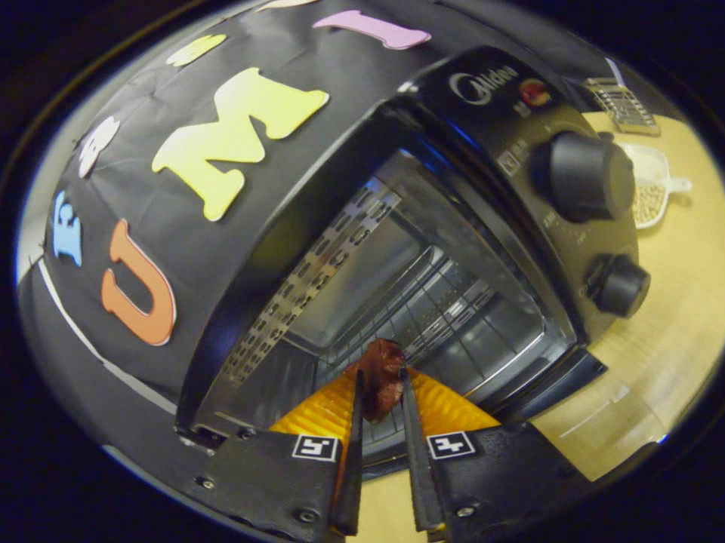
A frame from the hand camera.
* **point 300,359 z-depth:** 310 millimetres
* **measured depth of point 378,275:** 317 millimetres
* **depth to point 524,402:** 107 millimetres
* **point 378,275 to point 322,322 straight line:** 113 millimetres
